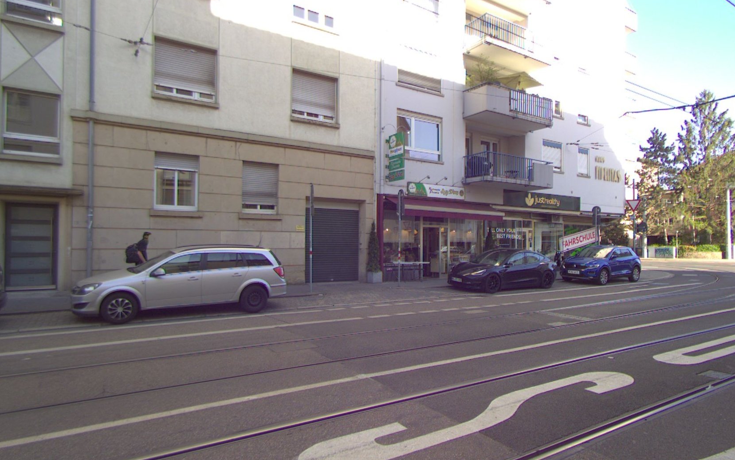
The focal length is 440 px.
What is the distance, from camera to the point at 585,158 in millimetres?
23744

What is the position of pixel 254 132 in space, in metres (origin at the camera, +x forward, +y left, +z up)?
(14.33, 3.61, 3.01)

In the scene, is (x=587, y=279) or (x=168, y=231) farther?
(x=587, y=279)

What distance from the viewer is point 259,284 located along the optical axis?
10.6 m

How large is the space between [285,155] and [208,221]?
325 centimetres

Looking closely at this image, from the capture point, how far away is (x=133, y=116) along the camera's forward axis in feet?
41.5

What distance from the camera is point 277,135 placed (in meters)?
14.7

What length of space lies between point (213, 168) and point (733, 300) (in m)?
14.7

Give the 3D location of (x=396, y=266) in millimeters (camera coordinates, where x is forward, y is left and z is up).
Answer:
(15165, -1042, -1214)

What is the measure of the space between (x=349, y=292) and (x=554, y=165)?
15.1 meters

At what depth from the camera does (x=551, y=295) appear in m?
12.2

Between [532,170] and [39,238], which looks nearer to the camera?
[39,238]

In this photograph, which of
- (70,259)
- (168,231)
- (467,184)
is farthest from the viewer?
(467,184)

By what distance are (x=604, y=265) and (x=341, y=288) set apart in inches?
447

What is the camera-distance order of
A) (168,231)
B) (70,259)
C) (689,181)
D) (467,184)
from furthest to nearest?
(689,181)
(467,184)
(168,231)
(70,259)

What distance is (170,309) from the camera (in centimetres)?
1017

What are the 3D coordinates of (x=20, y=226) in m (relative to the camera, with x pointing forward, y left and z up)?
(11.91, 8.98, 0.08)

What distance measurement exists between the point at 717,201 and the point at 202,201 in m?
62.1

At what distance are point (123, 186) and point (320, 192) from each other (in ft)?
19.5

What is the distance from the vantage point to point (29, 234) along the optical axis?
12.0 m

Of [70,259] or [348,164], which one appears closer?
[70,259]

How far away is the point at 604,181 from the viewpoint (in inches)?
966

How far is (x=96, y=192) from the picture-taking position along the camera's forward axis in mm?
12271
